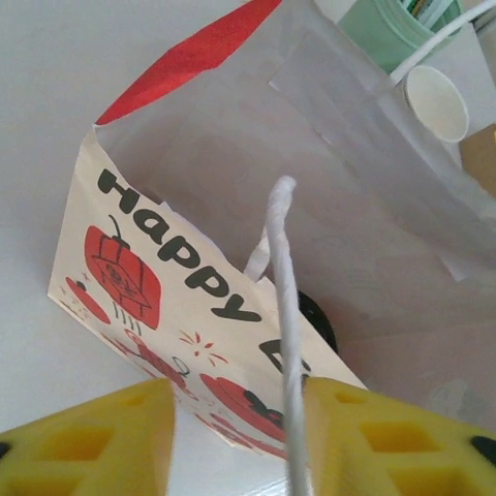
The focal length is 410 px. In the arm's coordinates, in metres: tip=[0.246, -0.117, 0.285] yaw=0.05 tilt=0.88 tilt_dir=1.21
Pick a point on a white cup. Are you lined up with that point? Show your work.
White cup: pixel (434, 98)
Going straight down, the gripper lands at: (95, 394)
Offset right in the image ≈ 0.287 m
Offset up in the image ≈ 0.279 m
Image right, in the arm's axes = (cos(yaw), sin(yaw)) = (cos(0.05), sin(0.05)) = (0.999, 0.050)
Image up, in the arm's axes = (-sin(yaw), cos(yaw)) = (-0.050, 0.999)
Move = offset right × image right + offset up × image up = 0.287 × (0.999, 0.050) + 0.279 × (-0.050, 0.999) = (0.273, 0.293) m
New position = tip + move = (0.246, -0.117) + (0.273, 0.293) = (0.519, 0.176) m
Length of the move = √(0.273² + 0.293²) = 0.400 m
Lined up (within 0.02 m)? 0.400 ≥ 0.02, so no
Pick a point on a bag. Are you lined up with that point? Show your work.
Bag: pixel (269, 95)
Going straight down, the gripper lands at: (95, 394)
Offset right in the image ≈ 0.046 m
Offset up in the image ≈ 0.144 m
Image right, in the arm's axes = (cos(yaw), sin(yaw)) = (cos(0.05), sin(0.05)) = (0.999, 0.050)
Image up, in the arm's axes = (-sin(yaw), cos(yaw)) = (-0.050, 0.999)
Move = offset right × image right + offset up × image up = 0.046 × (0.999, 0.050) + 0.144 × (-0.050, 0.999) = (0.039, 0.146) m
New position = tip + move = (0.246, -0.117) + (0.039, 0.146) = (0.285, 0.029) m
Length of the move = √(0.039² + 0.146²) = 0.151 m
Lined up (within 0.02 m)? 0.151 ≥ 0.02, so no
